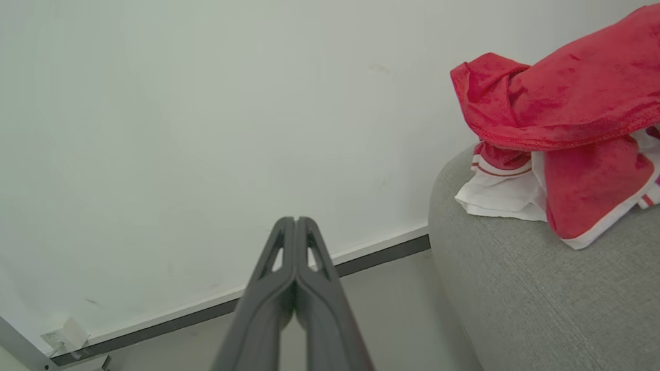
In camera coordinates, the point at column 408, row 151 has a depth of 28.0 in.
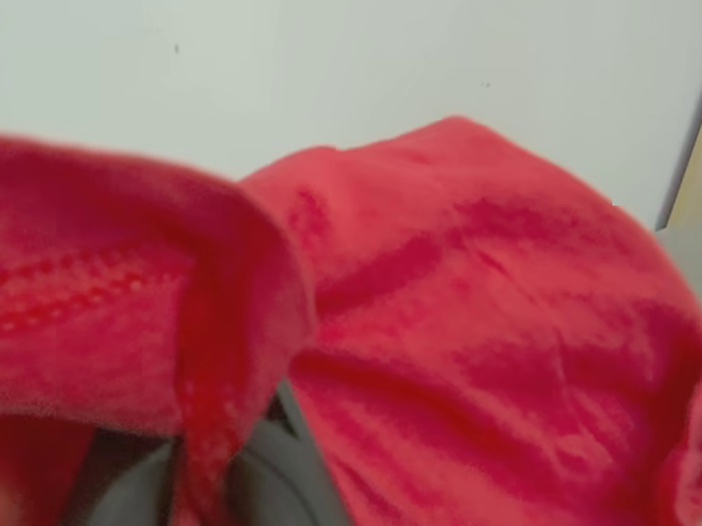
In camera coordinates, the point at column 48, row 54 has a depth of 22.2 in.
